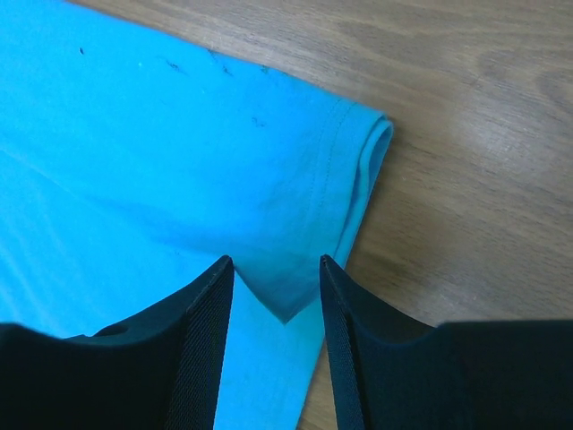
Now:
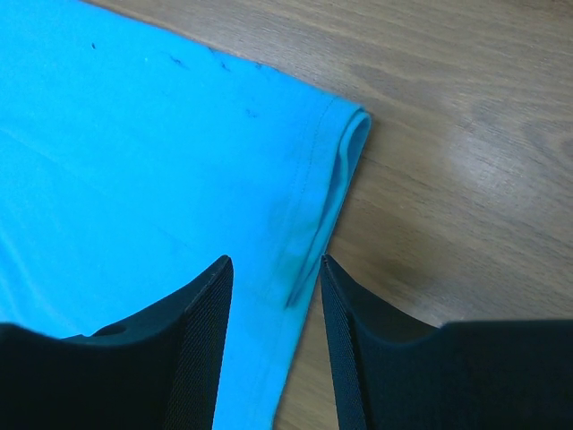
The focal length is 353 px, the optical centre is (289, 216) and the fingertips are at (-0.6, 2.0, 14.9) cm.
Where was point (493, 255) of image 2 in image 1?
[507, 227]
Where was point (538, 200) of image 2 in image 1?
[558, 162]
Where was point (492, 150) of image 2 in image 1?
[503, 108]
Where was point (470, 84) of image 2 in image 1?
[476, 34]
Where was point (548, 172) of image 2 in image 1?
[568, 129]
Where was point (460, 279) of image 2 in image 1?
[471, 255]
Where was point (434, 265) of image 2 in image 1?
[442, 241]
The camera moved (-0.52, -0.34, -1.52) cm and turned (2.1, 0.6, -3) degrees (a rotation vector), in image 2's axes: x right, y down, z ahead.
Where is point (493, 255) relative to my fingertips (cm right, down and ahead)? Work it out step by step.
In image 1: (507, 227)
Lens distortion: small
With the camera's turn undone = (507, 227) rotated by (-2.1, -0.6, 3) degrees = (501, 251)
Shift in x = 501 - 493 = 8 px, too small to triangulate
Estimated depth ≈ 16.0 cm
Right of the camera ≈ 9.4 cm
Down from the camera ≈ 1.8 cm
From the fingertips = (right, down, depth) - fingertips = (9.4, 1.8, 16.0) - (-0.6, 2.0, 14.9) = (10.0, -0.2, 1.1) cm
Between the fingers? no
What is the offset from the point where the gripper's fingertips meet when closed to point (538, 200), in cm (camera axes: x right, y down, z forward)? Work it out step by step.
In image 1: (558, 162)
Lens distortion: small
With the camera's turn undone = (558, 162) rotated by (-2.1, -0.6, 3) degrees = (553, 189)
Shift in x = 553 - 538 = 15 px
Pixels from centre = 553 - 289 = 264 px
Depth = (focal length × move right - pixels from centre × move ahead) / shift = (353 × (-0.52) - 264 × (-1.52)) / 15 = (-183.56 - (-401.28)) / 15 = 217.72 / 15 = 14.5 cm
Right of the camera ≈ 10.4 cm
Down from the camera ≈ -0.7 cm
From the fingertips = (right, down, depth) - fingertips = (10.4, -0.7, 14.5) - (-0.6, 2.0, 14.9) = (11.0, -2.7, -0.4) cm
Between the fingers? no
